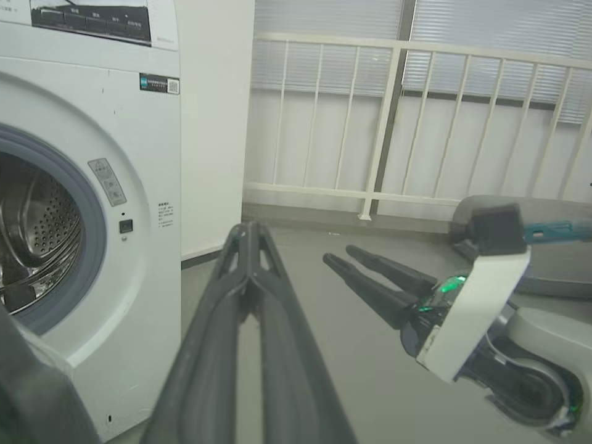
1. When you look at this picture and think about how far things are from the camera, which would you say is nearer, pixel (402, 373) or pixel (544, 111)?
Pixel (402, 373)
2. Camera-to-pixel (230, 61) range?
Approximately 1.17 metres
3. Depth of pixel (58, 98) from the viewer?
Approximately 0.36 metres
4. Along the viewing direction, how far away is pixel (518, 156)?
Approximately 1.90 metres
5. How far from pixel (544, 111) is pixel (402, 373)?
Approximately 1.74 metres
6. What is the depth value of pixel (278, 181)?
Approximately 2.05 metres
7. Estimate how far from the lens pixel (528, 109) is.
Approximately 1.80 metres
